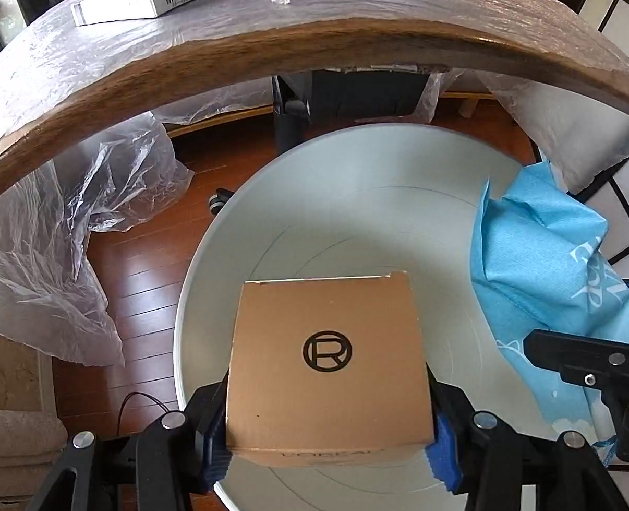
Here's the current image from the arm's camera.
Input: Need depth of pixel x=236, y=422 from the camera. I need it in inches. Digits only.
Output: 3.2
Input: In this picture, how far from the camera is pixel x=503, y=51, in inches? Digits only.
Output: 3.4
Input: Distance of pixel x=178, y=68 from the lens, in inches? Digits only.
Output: 2.9
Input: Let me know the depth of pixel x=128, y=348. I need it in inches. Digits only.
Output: 32.1
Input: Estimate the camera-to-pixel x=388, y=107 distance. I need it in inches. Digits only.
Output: 7.6
